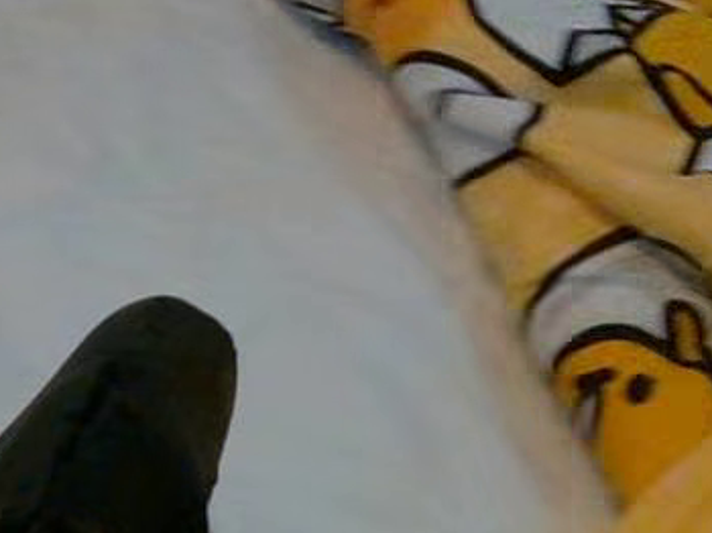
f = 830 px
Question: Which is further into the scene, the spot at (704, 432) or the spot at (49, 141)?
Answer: the spot at (49, 141)

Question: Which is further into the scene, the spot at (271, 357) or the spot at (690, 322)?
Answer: the spot at (271, 357)

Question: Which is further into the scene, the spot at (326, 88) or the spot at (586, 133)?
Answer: the spot at (326, 88)

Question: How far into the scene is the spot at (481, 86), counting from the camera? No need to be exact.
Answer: 0.35 meters

